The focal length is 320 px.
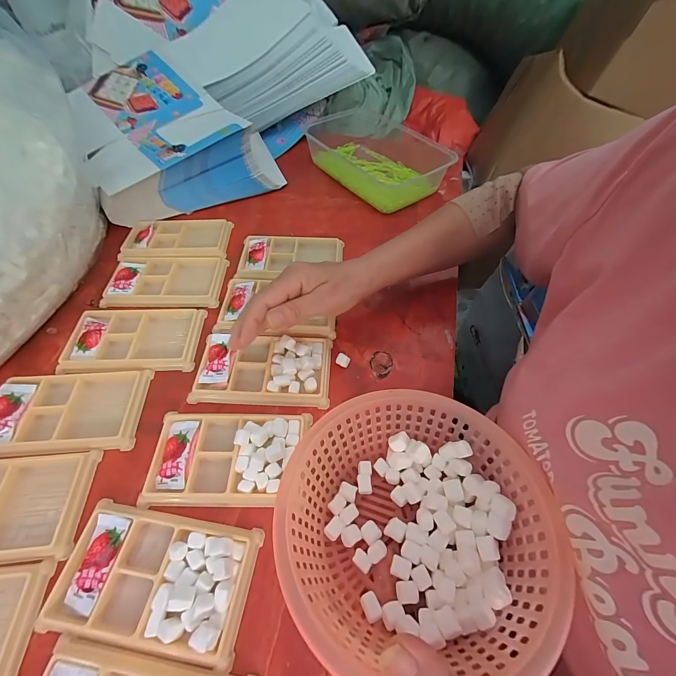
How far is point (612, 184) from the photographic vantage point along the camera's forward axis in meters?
0.20

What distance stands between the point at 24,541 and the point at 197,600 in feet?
0.49

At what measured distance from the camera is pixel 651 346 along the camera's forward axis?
0.560ft

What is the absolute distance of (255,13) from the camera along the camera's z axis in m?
0.56

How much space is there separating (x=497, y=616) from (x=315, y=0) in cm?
88.7

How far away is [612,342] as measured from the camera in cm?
18.7

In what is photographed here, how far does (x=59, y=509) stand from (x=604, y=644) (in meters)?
0.37

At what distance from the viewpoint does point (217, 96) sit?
533mm

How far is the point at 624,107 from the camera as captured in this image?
0.70 m

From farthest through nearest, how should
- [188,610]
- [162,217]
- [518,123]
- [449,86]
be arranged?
[449,86]
[518,123]
[162,217]
[188,610]

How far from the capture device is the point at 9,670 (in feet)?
0.68

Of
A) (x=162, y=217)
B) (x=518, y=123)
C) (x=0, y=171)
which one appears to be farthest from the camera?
(x=518, y=123)

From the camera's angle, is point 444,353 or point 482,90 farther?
point 482,90

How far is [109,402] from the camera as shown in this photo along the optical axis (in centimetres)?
31.1

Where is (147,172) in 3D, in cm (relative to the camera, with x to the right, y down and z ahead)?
(-25.7, -22.4, 43.0)

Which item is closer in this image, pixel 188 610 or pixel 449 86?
pixel 188 610

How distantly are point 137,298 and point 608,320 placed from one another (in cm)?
44.0

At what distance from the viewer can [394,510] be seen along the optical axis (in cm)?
25.8

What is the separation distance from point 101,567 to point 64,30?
1025 millimetres

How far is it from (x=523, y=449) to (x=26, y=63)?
603 mm

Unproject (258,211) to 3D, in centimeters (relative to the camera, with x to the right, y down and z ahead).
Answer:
(-12.1, -19.3, 48.8)

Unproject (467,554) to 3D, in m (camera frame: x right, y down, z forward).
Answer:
(0.089, 0.149, 0.219)

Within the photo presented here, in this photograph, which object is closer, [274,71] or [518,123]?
[274,71]
